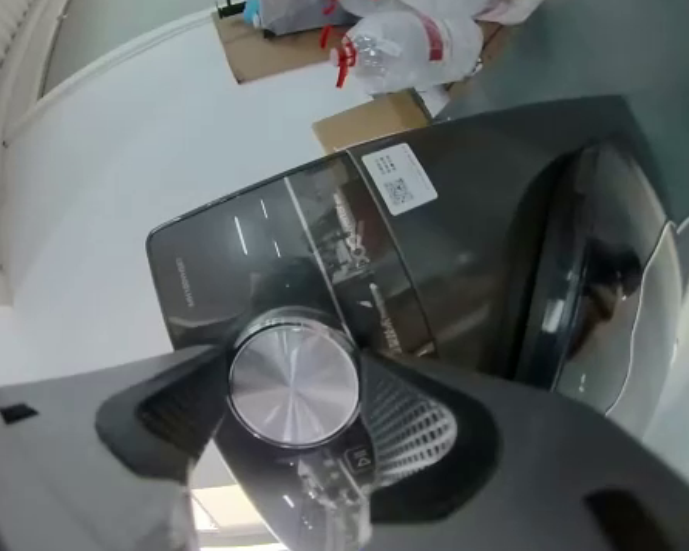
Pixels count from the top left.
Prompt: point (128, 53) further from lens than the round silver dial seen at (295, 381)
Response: Yes.

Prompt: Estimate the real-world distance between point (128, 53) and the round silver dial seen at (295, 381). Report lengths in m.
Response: 1.742 m.

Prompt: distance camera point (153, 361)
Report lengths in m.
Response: 0.067 m.

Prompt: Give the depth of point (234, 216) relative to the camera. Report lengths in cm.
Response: 10.6 cm.

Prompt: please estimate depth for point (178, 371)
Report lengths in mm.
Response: 67 mm.

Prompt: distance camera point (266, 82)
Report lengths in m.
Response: 0.791 m.

